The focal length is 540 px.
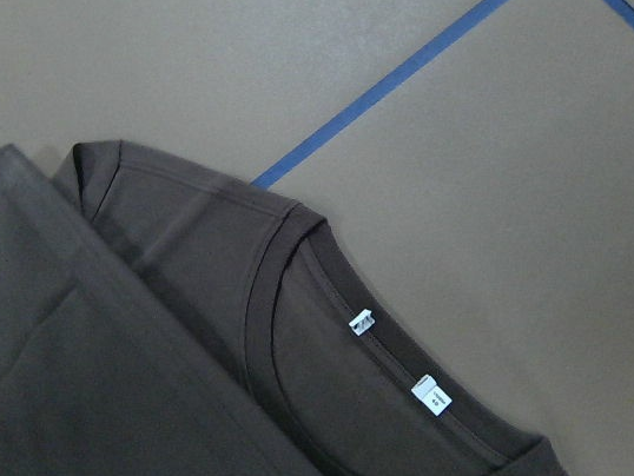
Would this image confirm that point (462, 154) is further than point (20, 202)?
No

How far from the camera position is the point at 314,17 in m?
0.35

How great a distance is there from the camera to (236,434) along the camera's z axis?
0.32 metres

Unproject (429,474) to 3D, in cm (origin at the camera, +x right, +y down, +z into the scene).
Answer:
(6.0, 12.6, 29.2)

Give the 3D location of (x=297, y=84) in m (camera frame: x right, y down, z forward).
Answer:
(-0.013, -0.099, 0.350)

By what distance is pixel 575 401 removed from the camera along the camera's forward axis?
0.28 metres

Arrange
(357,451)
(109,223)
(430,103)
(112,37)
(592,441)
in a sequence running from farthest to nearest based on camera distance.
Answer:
(112,37)
(109,223)
(430,103)
(357,451)
(592,441)

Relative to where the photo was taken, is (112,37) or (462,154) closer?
(462,154)

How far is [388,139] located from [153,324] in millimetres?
187

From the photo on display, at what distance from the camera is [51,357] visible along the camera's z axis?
1.192ft

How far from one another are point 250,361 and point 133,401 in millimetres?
82

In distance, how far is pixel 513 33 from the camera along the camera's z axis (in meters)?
0.32

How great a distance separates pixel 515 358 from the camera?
29.2 cm

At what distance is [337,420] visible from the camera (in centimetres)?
30.9

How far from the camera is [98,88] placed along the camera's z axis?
38.9 centimetres

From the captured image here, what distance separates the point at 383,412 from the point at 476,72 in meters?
0.20

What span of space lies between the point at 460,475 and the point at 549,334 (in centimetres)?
8.9

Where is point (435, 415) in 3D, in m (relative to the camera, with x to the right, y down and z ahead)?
(0.064, 0.096, 0.296)

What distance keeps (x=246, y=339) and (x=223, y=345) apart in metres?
0.02

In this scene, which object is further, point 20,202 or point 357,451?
point 20,202

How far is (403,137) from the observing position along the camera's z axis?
0.33 metres

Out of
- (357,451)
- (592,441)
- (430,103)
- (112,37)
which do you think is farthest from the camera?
(112,37)

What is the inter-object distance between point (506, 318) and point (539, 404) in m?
0.05
